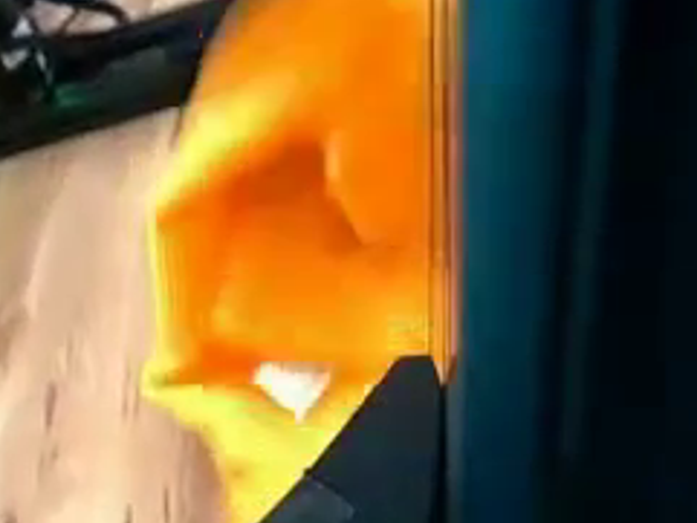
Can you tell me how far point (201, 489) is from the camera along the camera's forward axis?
0.309 metres

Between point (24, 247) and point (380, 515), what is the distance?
405 mm

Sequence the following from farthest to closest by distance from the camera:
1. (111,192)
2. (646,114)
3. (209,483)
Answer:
(111,192) > (209,483) > (646,114)

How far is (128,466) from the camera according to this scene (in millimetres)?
327

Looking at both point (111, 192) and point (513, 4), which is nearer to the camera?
point (513, 4)

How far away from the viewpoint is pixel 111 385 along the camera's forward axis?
0.358 meters

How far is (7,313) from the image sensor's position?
0.410m

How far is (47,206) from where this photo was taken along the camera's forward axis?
461mm

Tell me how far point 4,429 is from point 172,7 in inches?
12.49

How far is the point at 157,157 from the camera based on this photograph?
0.463m

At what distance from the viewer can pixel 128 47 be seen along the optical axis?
1.702 feet

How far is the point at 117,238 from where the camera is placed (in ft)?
1.395

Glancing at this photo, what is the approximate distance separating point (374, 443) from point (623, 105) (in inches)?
1.81

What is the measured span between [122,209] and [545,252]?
1.345 ft

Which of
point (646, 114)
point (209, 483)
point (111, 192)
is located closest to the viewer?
point (646, 114)

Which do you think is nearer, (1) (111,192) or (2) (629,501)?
(2) (629,501)

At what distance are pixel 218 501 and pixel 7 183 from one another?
10.11 inches

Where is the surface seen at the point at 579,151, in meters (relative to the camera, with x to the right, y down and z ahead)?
(0.011, -0.005, 0.044)

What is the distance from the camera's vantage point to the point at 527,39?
0.143 ft

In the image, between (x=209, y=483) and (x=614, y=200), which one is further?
(x=209, y=483)

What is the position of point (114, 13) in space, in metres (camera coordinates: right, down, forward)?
(-0.134, -0.143, 0.541)

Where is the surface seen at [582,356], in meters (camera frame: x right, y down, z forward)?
(0.012, 0.005, 0.048)
